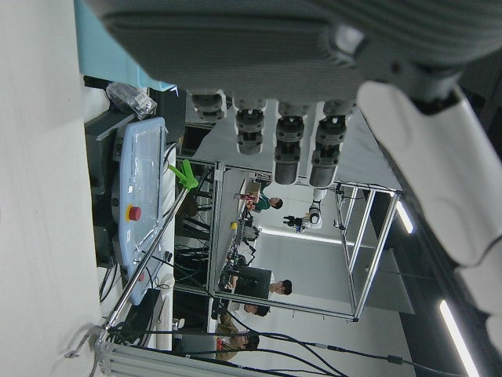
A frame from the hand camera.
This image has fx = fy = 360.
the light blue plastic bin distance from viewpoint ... 50.9 cm.
